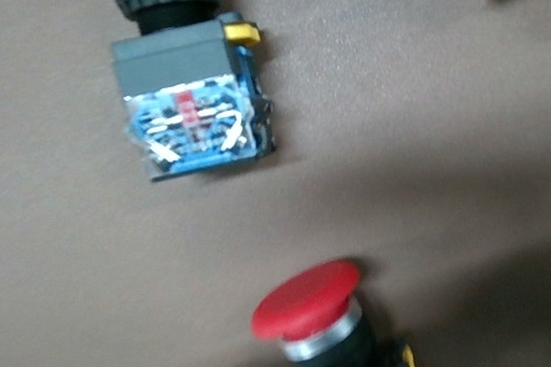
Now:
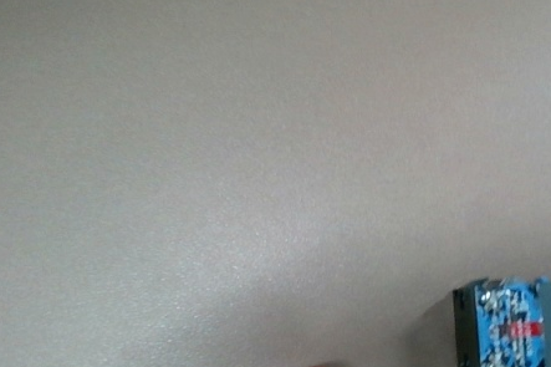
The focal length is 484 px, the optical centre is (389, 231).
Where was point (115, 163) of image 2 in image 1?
out of view
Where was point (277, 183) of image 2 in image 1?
out of view
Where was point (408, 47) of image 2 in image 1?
out of view
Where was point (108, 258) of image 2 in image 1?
out of view
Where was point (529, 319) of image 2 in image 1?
out of view
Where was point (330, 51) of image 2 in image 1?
out of view
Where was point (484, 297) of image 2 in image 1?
out of view
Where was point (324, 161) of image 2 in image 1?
out of view
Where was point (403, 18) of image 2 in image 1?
out of view
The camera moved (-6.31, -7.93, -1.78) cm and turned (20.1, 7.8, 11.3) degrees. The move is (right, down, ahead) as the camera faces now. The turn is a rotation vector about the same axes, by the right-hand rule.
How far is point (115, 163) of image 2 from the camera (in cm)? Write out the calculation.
In image 1: out of view, so can't triangulate
Estimated depth ≈ 18.1 cm
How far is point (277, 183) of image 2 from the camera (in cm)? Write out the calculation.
In image 1: out of view, so can't triangulate
Estimated depth ≈ 19.0 cm
